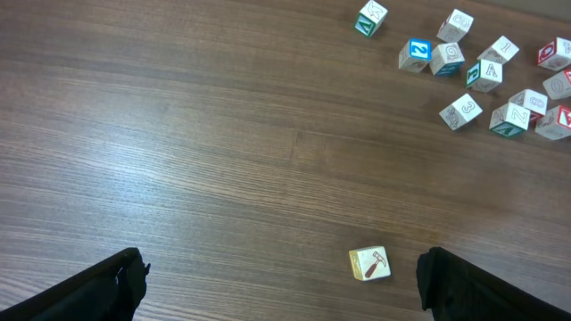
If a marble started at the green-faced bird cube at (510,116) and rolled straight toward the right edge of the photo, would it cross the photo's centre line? no
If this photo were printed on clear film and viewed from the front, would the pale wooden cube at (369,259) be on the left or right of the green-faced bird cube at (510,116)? left
